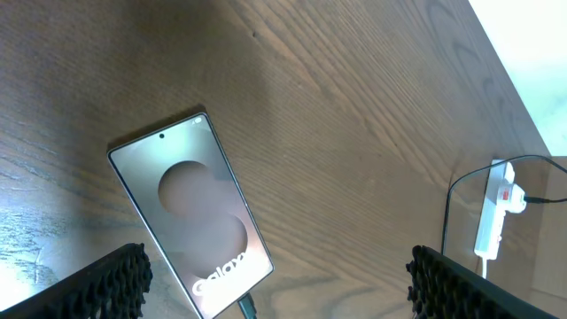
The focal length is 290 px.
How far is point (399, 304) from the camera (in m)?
0.424
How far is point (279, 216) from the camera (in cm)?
29.0
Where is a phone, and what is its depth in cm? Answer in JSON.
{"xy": [172, 167], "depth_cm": 21.9}
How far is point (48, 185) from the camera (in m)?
0.183
